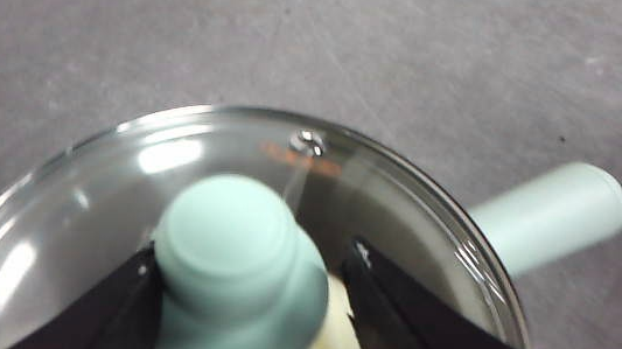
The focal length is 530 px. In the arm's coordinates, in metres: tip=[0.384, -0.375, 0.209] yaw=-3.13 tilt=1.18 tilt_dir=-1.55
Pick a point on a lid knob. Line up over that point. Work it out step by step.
Lid knob: pixel (239, 274)
Where the gripper would land: (261, 256)
Gap right in the image ~ -0.004 m
Gap up in the image ~ -0.011 m
Image right, in the arm's axes = (cos(yaw), sin(yaw)) = (cos(-3.13), sin(-3.13)) = (-1.000, -0.012)
Image up, in the arm's axes = (-sin(yaw), cos(yaw)) = (0.012, -1.000)
Move = gap right * image right + gap up * image up = -0.004 * (-1.000, -0.012) + (-0.011) * (0.012, -1.000) = (0.004, 0.011) m
Goal = tip + move = (0.384, -0.375) + (0.004, 0.011) = (0.388, -0.364) m
Distance to move = sqrt(0.004**2 + 0.011**2) = 0.012 m
Lined up before the move (within 0.02 m)? 0.012 < 0.02, so yes
